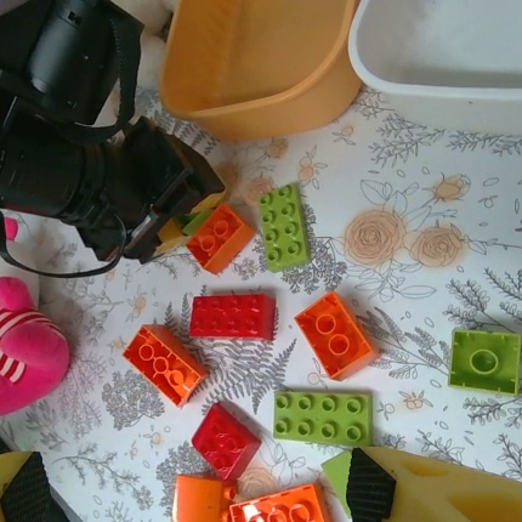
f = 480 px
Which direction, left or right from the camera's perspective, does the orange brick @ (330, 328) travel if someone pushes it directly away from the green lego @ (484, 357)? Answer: left
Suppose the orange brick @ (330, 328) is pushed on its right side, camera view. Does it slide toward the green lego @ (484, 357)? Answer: no
